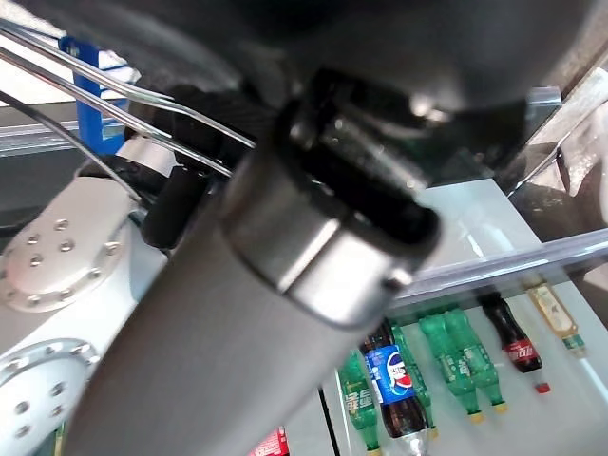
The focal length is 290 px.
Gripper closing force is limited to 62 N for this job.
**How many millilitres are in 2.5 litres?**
2500 millilitres

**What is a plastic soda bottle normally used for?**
Holding drinks

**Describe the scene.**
A large grey and black piece of robotic equipment fills much of the close foreground, with cables and white metal parts on the left. Behind it on the right, several drink bottles, some green and some dark, lie on a pale surface. A clear strip runs across above the bottles.

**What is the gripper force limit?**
62 N

**Give the 3D distance separating the point at 451,432 and the shelf at 445,424. I need it in centimetres.**
1.9 cm

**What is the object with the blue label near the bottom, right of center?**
A Pepsi bottle

**Estimate the distance from the camera to the point at 508,264. I need it in centimetres.**
49.5 cm

**So how far away from us is the shelf at 445,424 in this picture in centimetres?**
60.4 cm

